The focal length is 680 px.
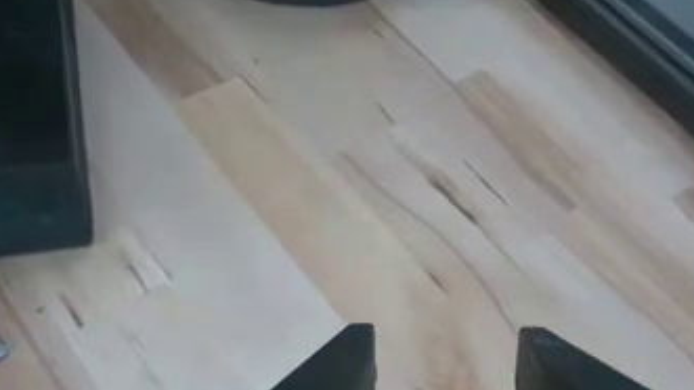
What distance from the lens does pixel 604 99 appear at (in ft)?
1.209

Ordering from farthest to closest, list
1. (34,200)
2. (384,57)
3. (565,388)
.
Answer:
(384,57), (34,200), (565,388)

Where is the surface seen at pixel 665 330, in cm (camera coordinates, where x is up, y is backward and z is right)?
(-6.0, -28.9, 14.1)

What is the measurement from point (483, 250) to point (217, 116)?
0.136m

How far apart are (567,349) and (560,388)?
0.039 ft

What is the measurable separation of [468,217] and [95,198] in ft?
0.525

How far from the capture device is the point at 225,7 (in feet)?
1.188

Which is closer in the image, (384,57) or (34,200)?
(34,200)

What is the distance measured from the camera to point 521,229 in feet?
1.012

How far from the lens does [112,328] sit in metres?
0.253

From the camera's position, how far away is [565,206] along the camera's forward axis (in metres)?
0.321

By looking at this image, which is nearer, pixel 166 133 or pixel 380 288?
pixel 380 288

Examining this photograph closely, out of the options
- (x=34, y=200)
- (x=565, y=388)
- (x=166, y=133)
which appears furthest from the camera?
(x=166, y=133)

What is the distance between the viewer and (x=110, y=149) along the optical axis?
0.299 meters

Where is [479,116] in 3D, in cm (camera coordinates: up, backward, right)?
(4.0, -34.6, 6.8)

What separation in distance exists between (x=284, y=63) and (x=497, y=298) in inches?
6.18

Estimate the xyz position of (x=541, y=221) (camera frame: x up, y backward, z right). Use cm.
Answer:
(-1.2, -31.3, 9.1)

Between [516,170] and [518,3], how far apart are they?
0.423 feet

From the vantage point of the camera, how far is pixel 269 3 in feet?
1.211

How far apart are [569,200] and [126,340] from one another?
20.7cm

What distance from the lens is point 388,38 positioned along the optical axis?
369mm

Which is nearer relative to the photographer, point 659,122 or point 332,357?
point 332,357

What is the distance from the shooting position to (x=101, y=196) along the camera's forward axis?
0.285 m
